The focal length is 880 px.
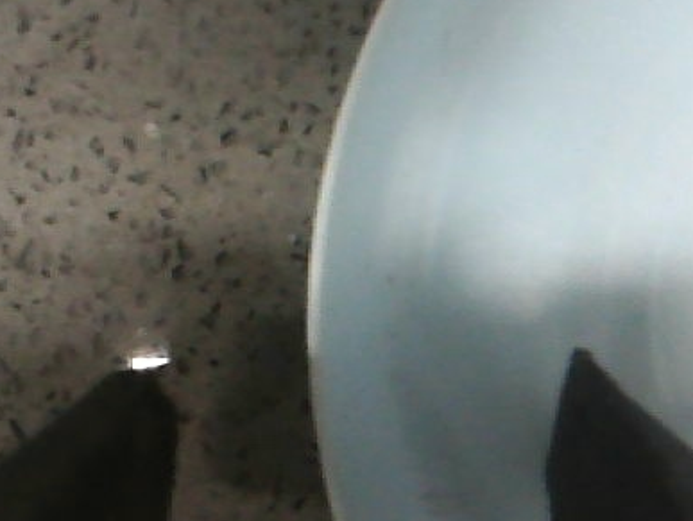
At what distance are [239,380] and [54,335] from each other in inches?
1.12

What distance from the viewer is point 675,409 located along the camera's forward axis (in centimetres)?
12.7

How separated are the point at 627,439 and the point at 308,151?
0.196 feet

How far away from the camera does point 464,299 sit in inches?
4.95

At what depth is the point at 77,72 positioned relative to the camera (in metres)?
0.130

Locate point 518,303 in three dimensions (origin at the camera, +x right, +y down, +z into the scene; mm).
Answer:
(25, 6, 127)

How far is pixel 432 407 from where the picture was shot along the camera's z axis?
125 mm

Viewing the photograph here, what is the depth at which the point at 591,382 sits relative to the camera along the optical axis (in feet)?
0.367

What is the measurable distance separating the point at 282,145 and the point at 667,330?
6.2 cm

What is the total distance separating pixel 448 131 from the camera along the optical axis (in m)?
0.120

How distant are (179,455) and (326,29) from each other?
66 mm

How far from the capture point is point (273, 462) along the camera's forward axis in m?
0.132

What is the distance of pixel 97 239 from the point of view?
132 millimetres

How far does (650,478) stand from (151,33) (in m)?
0.091

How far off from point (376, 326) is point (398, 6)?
4.4 cm

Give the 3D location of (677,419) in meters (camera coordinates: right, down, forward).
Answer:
(0.048, 0.023, 0.127)

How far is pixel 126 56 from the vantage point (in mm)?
130

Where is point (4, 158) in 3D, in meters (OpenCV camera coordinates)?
(-0.051, -0.015, 0.132)
